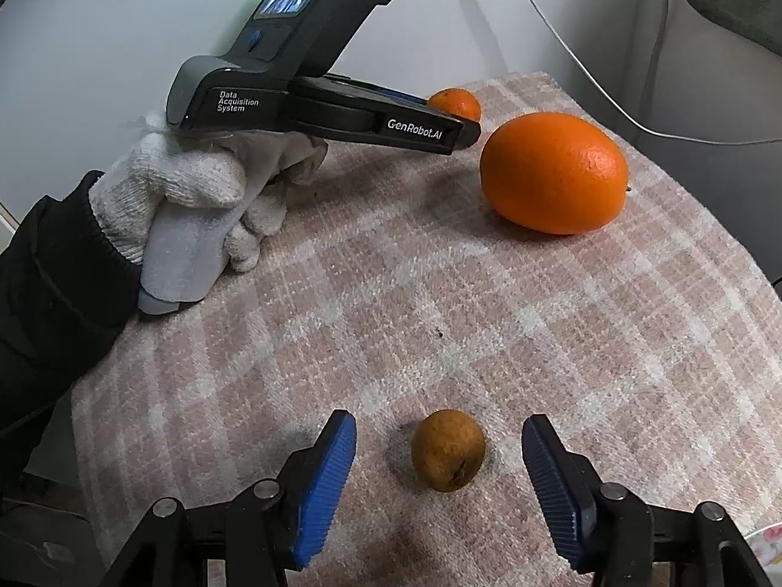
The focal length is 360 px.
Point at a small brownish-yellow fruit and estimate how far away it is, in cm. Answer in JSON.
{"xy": [448, 451], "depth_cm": 11.7}
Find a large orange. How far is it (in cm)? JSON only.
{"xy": [554, 173], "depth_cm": 14.3}
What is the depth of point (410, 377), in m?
0.152
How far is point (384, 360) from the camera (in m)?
0.156
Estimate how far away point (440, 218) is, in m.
0.191
